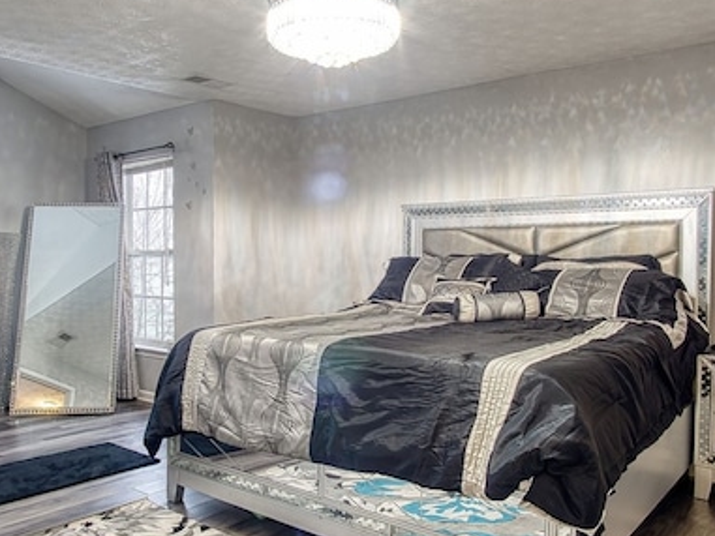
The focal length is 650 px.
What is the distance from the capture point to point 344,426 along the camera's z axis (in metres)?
2.43

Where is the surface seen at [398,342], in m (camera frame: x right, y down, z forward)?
(0.17, 0.31, 2.68)

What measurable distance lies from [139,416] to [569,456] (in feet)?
12.2

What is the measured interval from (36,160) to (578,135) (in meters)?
4.44

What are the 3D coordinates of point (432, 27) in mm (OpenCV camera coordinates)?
(382, -1240, 3376)

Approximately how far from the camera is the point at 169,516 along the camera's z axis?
2934mm

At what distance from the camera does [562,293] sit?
3.60m

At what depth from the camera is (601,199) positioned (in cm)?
401

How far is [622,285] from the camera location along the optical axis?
348 cm

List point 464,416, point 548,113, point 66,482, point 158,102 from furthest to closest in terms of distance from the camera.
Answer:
point 158,102 > point 548,113 > point 66,482 > point 464,416

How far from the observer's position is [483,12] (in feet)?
10.4

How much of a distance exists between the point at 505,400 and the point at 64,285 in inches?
159

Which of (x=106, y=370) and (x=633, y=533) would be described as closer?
(x=633, y=533)

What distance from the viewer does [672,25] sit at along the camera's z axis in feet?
11.1

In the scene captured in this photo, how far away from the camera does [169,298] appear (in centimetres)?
537

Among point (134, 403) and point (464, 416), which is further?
point (134, 403)

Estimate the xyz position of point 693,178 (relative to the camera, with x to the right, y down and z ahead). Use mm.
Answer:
(1892, -501, 3753)

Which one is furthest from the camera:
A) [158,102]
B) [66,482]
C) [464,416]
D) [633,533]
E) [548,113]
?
[158,102]

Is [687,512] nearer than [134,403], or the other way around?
[687,512]

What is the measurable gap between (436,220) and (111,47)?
2.42 metres

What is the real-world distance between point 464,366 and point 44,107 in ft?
16.3

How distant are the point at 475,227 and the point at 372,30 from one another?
91.8 inches

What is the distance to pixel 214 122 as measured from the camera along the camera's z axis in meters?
4.88
